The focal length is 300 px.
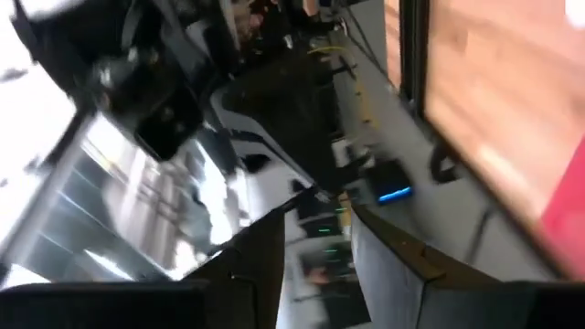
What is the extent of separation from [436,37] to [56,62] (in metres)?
0.538

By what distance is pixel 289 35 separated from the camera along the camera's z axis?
0.155 meters

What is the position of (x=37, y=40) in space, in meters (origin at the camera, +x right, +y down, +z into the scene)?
(-0.149, -0.074, 0.170)

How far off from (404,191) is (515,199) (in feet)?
11.112

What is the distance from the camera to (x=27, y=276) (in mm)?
1557

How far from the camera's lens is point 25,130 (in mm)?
1893

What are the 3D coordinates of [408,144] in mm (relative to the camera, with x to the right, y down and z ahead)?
(1285, -255, 3336)

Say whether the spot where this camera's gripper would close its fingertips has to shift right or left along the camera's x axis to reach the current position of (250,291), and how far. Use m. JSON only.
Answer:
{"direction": "left", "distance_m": 0.018}

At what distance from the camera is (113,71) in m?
0.152

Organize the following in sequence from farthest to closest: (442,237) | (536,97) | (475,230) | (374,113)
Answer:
1. (374,113)
2. (442,237)
3. (475,230)
4. (536,97)

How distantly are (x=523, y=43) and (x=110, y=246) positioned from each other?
260.3 cm

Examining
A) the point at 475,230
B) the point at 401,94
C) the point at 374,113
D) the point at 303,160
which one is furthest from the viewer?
the point at 374,113

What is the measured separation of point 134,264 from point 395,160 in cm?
319.1

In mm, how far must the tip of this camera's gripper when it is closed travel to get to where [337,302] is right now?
4265

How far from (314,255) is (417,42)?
13.103 ft

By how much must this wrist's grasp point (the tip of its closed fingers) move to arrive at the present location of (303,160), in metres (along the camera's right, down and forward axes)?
(-0.006, -0.023, 0.042)

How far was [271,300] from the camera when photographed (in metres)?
0.069

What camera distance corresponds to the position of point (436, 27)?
1.628 ft

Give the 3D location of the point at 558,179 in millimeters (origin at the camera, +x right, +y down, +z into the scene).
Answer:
(316, 15, 350)

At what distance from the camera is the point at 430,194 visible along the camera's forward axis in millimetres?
3141

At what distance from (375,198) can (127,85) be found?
3.733 m

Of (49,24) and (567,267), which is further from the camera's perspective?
(567,267)

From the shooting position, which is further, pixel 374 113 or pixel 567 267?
pixel 374 113

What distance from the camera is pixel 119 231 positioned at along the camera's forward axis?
7.742ft

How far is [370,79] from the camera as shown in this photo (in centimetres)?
379.7

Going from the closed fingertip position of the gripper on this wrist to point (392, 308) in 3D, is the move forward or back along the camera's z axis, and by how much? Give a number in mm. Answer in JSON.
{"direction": "back", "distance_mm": 38}

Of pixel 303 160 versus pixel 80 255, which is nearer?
pixel 303 160
